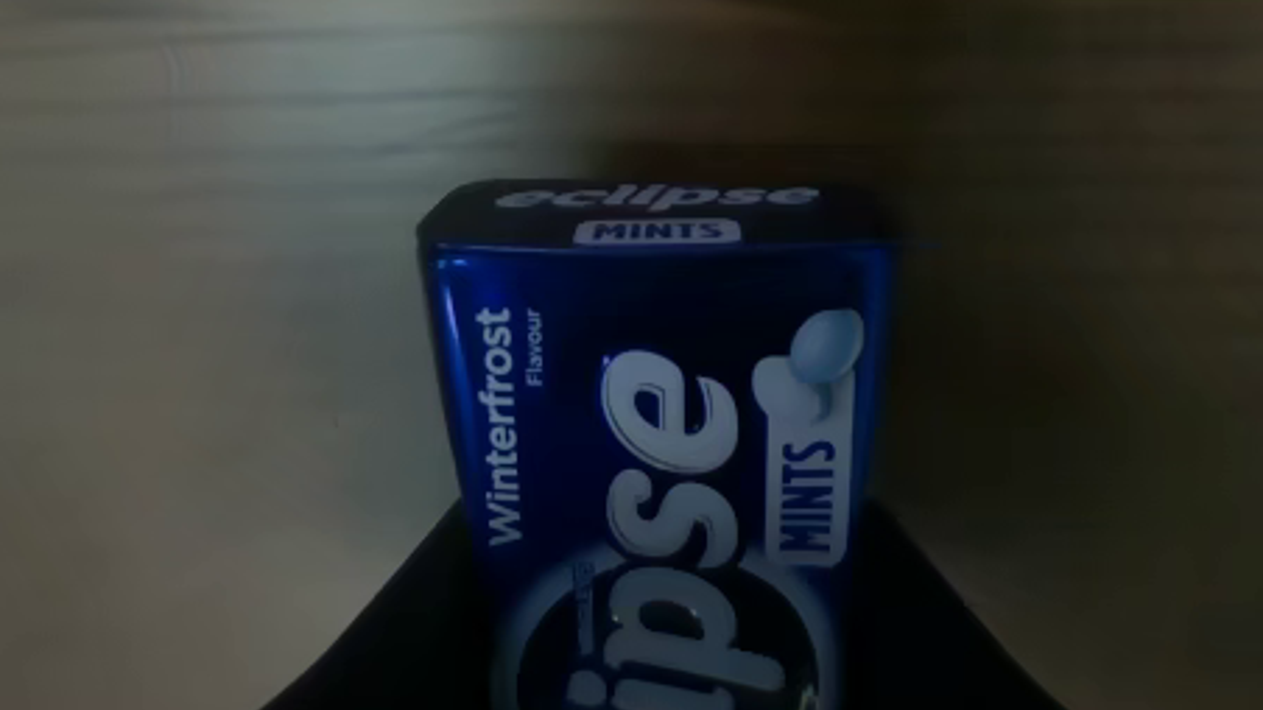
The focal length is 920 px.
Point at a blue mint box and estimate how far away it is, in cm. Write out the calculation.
Position in the image: (655, 409)
Opposite edges: (454, 450), (867, 450)
Apparent size = 867 - 454 = 413 px
Actual size ≈ 2.9 cm
Distance from the camera = focal length * actual size / apparent size = 920 * 2.9 / 413 = 6.5 cm
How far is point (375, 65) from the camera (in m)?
0.08
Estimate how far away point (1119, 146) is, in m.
0.09
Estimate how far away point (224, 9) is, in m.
0.08
